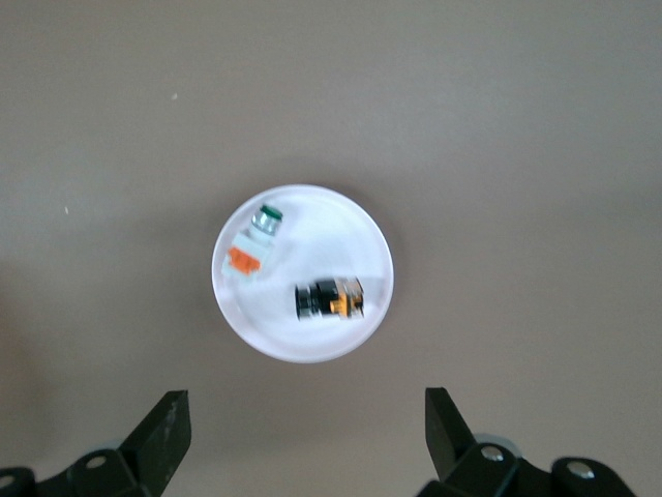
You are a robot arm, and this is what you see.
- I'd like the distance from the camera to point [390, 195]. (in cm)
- 40.3 cm
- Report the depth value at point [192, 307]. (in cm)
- 43.5 cm
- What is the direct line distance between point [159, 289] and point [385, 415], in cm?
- 28.8 cm
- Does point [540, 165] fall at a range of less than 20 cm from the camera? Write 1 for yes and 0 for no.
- 0
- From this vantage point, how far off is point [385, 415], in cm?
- 45.4 cm
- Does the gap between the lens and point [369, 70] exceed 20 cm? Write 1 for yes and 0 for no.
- 1
